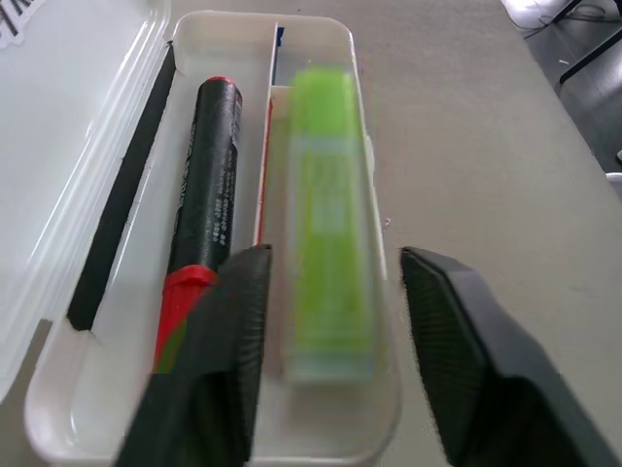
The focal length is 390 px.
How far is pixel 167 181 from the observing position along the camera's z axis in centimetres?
14.7

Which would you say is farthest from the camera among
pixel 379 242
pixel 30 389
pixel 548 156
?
pixel 548 156

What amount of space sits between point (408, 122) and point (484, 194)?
0.048 m

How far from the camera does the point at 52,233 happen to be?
119 millimetres

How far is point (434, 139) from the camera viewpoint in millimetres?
169

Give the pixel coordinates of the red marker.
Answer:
(207,184)

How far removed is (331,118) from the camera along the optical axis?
0.143m

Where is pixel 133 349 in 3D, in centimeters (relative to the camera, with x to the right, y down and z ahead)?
(-5.0, 3.3, 10.9)

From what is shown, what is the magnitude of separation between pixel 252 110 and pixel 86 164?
7.1cm

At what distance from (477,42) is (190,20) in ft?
0.519

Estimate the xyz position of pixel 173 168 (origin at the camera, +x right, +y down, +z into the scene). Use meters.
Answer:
(-0.054, -0.026, 0.151)

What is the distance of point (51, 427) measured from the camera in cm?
9.1

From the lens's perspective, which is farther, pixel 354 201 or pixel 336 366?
pixel 354 201

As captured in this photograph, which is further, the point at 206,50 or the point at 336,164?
the point at 206,50

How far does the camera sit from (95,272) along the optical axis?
117 mm

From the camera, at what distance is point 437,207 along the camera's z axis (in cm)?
14.7

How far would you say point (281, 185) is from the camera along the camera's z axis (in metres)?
0.146

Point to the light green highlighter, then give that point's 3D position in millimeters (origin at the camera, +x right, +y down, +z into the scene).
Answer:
(328, 223), at (6, -4, 118)

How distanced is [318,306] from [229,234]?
39mm
